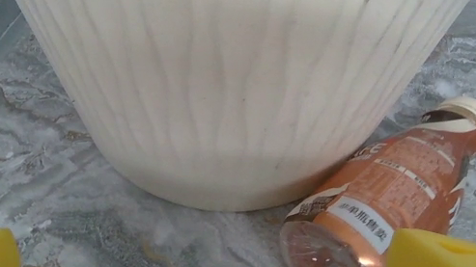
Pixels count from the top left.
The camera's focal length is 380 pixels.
(1) does the gripper's pointing line pass within 1.7 cm of the bin at pixel (220, 40)
Answer yes or no.
Solution: no
(2) how much further does the gripper need to advance to be level with the brown-labelled bottle at pixel (394, 200)
I need it in centimetres. No need to be exact. Leave out the unit.
Solution: 7
(3) How far should the hand move laterally to line up with the brown-labelled bottle at pixel (394, 200)? I need it in centimetres. No need to be exact. Leave out the unit. Positive means left.
Solution: -9
(4) Robot, how far forward along the gripper's axis is the bin at pixel (220, 40) from your fingertips? I need it in centimetres. No need to be exact. Leave out the unit.
Solution: 4
